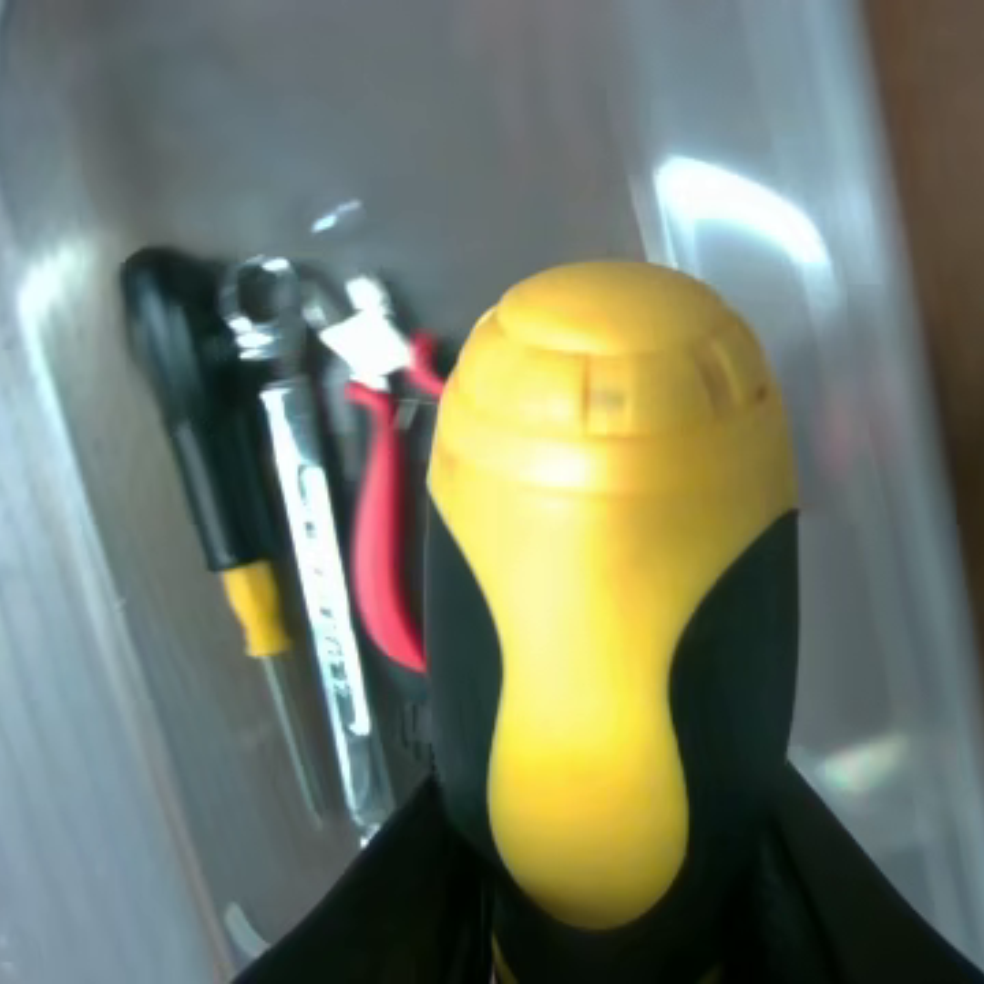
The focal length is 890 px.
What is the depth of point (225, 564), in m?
0.214
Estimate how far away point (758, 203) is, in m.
0.236
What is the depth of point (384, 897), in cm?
6.3
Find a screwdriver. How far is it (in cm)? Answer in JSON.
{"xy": [184, 345], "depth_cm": 21.0}
